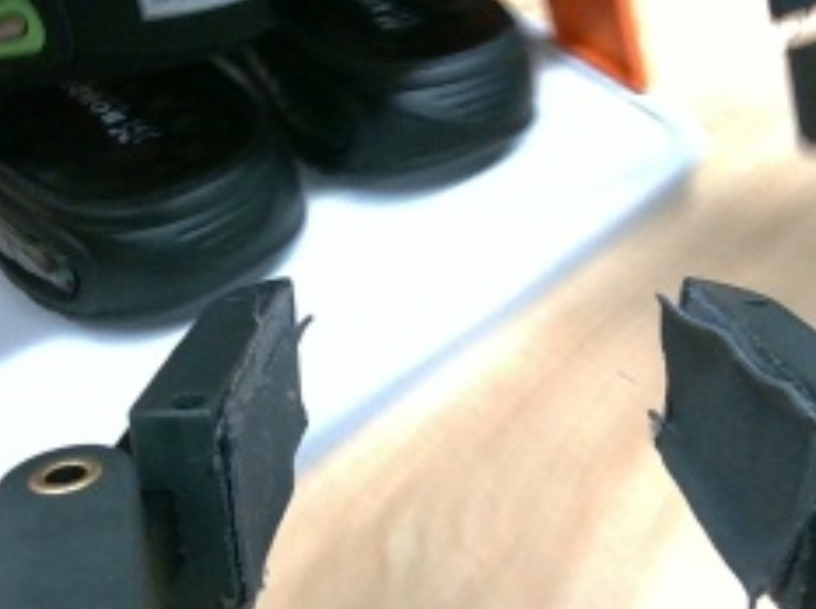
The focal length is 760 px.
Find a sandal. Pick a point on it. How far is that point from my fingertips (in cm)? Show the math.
Where the fingertips would meet: pixel (468, 327), depth ≈ 10.8 cm
Sandal: pixel (390, 68), depth ≈ 18.8 cm
Forward = object depth - fingertip depth = 18.8 - 10.8 = 8.0 cm
Right of the fingertips ≈ -1.6 cm
Down from the fingertips ≈ -6.8 cm
Straight-line distance = √(forward² + right² + down²) = √(8.0² + (-1.6)² + (-6.8)²) = 10.6 cm
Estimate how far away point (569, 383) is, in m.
0.193
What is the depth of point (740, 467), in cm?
9.0
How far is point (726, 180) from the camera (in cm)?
25.2
